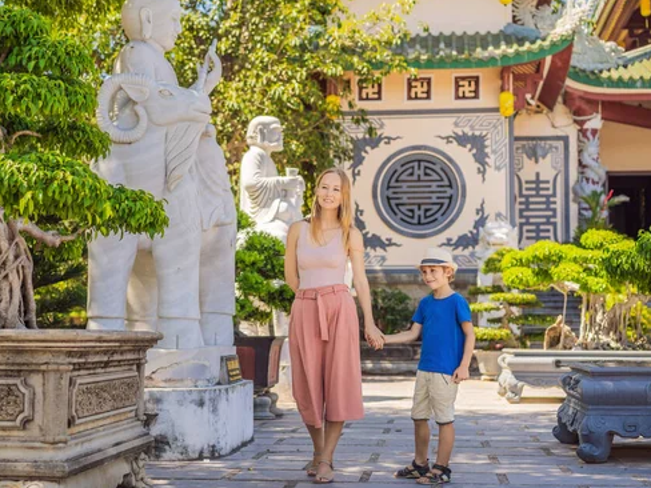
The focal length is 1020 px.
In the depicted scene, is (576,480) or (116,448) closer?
(116,448)

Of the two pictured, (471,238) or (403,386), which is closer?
(403,386)

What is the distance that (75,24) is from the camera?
7.55m

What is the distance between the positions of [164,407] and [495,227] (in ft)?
32.8

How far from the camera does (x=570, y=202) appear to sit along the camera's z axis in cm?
1746

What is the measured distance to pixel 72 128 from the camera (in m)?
4.59

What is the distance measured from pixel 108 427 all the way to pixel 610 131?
57.5 feet

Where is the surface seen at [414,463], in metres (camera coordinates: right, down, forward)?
(0.45, 1.12, 5.20)

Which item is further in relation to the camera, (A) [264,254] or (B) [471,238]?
(B) [471,238]

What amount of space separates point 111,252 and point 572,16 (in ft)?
35.7

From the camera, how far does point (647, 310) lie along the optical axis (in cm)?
1361

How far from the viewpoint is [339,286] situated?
5.13 meters

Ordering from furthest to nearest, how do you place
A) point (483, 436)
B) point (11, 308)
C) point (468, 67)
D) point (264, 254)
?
point (468, 67), point (264, 254), point (483, 436), point (11, 308)

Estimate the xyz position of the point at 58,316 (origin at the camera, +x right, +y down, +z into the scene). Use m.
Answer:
(-3.03, 0.82, 11.50)

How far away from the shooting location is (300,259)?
5.16 meters

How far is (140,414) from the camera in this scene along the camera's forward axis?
4.78 m

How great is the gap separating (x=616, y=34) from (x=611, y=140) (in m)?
3.57

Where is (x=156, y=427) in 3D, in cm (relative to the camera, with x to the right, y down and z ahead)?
(-97, 105, 581)

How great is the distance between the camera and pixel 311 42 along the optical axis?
13.6m

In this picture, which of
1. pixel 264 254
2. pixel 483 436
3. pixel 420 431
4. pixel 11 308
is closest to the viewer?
pixel 11 308

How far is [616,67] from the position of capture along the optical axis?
1822 cm

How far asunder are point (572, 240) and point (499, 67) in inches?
127

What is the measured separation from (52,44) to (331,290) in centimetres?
183
